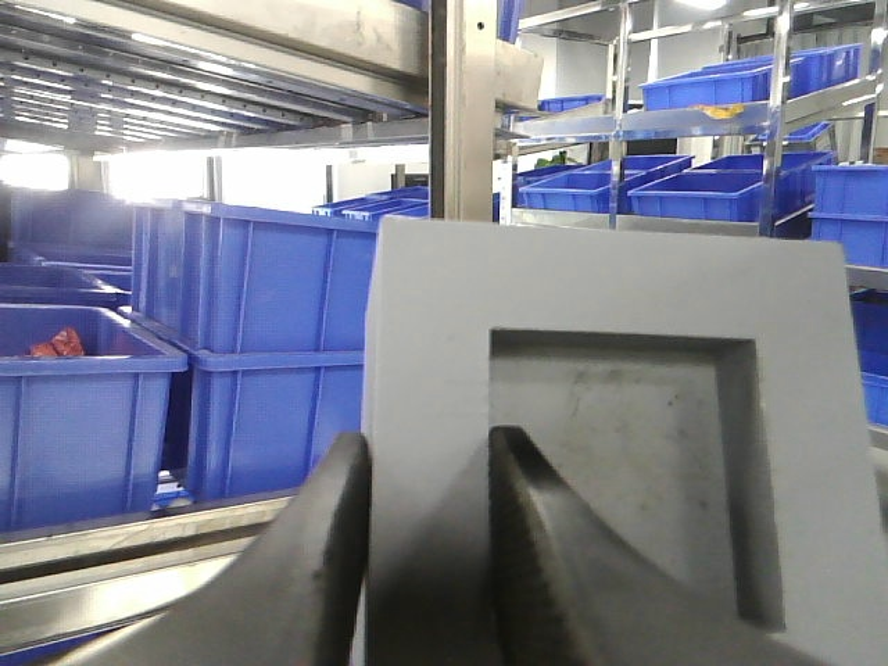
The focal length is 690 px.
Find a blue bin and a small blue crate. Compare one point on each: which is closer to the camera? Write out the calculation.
Blue bin: pixel (81, 422), depth ≈ 66.2 cm
Small blue crate: pixel (239, 278), depth ≈ 74.4 cm
Depths: 66.2 < 74.4
Answer: blue bin
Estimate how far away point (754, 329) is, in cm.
13.4
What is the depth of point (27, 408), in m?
0.633
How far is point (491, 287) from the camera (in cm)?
12.7
